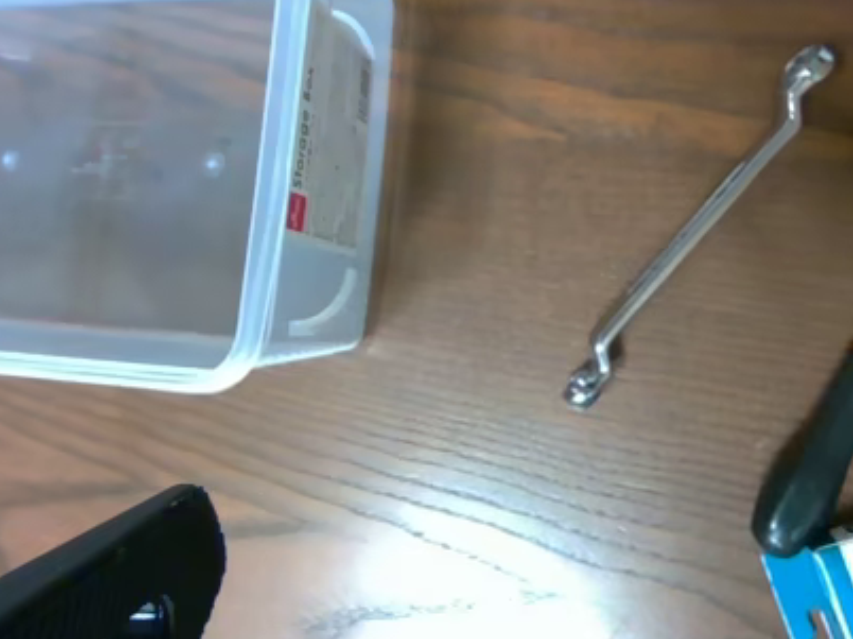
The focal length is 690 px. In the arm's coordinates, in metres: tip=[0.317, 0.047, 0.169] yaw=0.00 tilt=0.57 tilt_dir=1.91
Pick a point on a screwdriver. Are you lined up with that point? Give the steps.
Screwdriver: at (798, 495)
Going straight down, the gripper lands at: (628, 426)
Offset right in the image ≈ 0.061 m
Offset up in the image ≈ -0.021 m
Image right, in the arm's axes = (cos(yaw), sin(yaw)) = (cos(0.00), sin(0.00)) = (1.000, 0.000)
Image up, in the arm's axes = (-sin(yaw), cos(yaw)) = (0.000, 1.000)
Move = offset right × image right + offset up × image up = 0.061 × (1.000, 0.000) + (-0.021) × (0.000, 1.000) = (0.061, -0.021) m
Goal = tip + move = (0.317, 0.047) + (0.061, -0.021) = (0.378, 0.026) m
Distance to move = √(0.061² + (-0.021)²) = 0.065 m
Lined up (within 0.02 m)? 0.065 ≥ 0.02, so no
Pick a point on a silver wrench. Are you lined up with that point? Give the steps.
Silver wrench: at (807, 68)
Going straight down, the gripper lands at: (628, 426)
Offset right in the image ≈ 0.070 m
Offset up in the image ≈ 0.137 m
Image right, in the arm's axes = (cos(yaw), sin(yaw)) = (cos(0.00), sin(0.00)) = (1.000, 0.000)
Image up, in the arm's axes = (-sin(yaw), cos(yaw)) = (0.000, 1.000)
Move = offset right × image right + offset up × image up = 0.070 × (1.000, 0.000) + 0.137 × (0.000, 1.000) = (0.070, 0.137) m
Goal = tip + move = (0.317, 0.047) + (0.070, 0.137) = (0.387, 0.184) m
Distance to move = √(0.070² + 0.137²) = 0.154 m
Lined up (within 0.02 m)? 0.154 ≥ 0.02, so no
